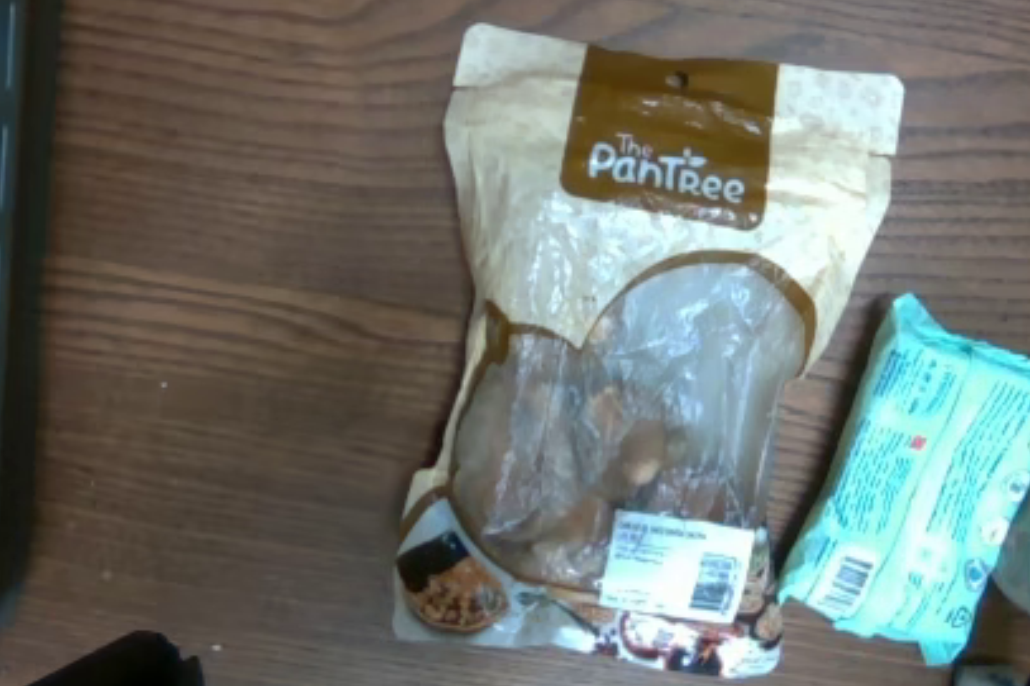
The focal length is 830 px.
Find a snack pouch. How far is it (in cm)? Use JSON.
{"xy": [674, 183], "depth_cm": 27.8}
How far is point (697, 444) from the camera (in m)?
0.286
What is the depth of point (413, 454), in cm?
31.5
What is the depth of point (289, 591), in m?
0.320
